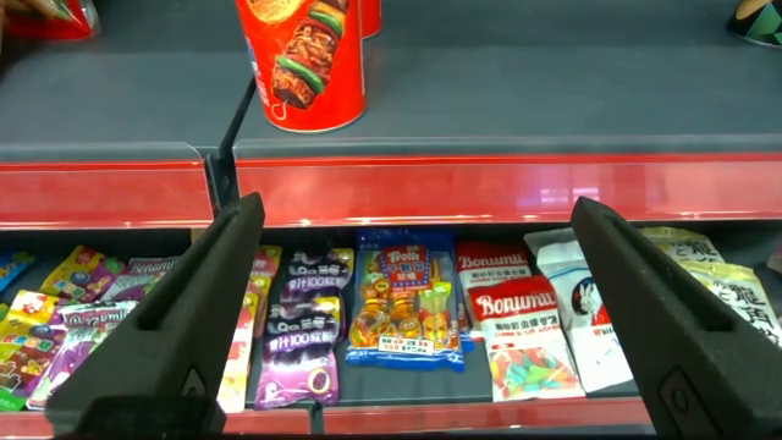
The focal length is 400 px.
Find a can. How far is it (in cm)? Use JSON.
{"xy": [302, 32], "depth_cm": 20.2}
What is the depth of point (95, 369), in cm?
7.0
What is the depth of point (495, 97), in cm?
27.0
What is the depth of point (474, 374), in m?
0.552
